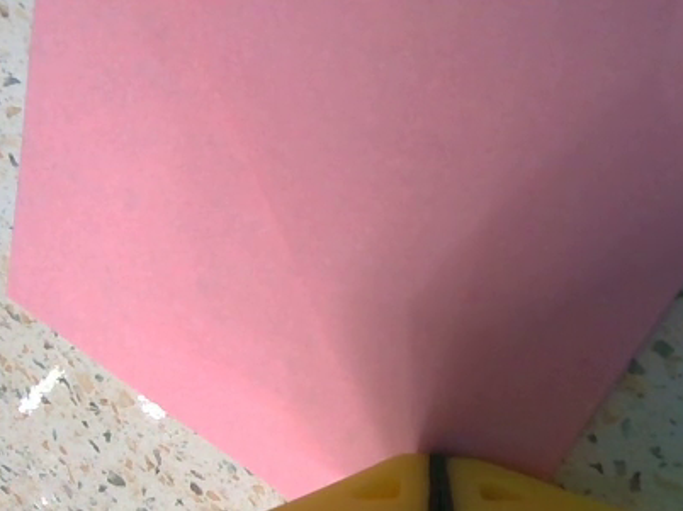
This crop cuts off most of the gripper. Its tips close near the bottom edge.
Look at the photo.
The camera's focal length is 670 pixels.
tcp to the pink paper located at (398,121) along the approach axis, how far ~0.8 centimeters.
